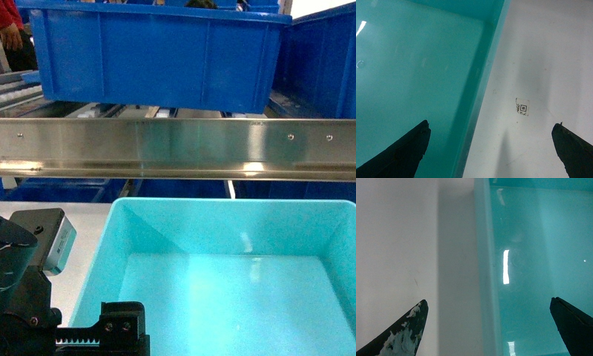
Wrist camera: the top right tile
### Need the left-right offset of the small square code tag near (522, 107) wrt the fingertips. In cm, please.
Right by 4.5 cm

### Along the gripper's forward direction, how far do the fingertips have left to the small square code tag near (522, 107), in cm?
About 7.1 cm

